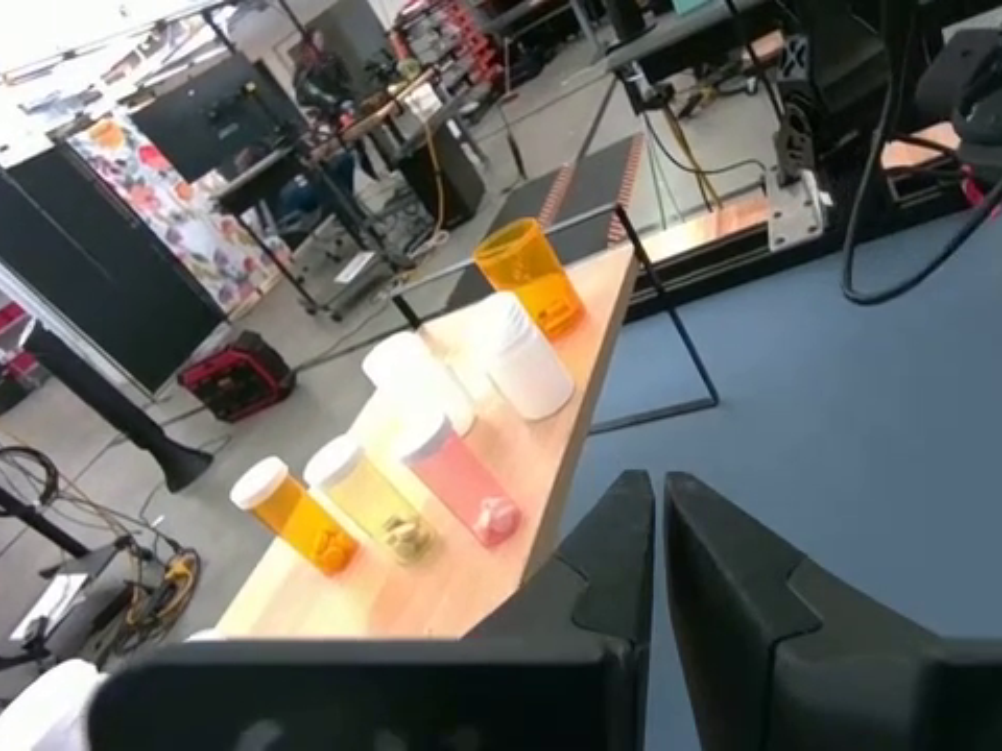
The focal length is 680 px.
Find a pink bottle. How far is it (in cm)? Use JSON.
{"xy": [435, 455], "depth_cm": 26.5}
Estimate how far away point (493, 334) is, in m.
0.33
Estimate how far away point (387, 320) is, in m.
3.53
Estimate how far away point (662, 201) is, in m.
2.92
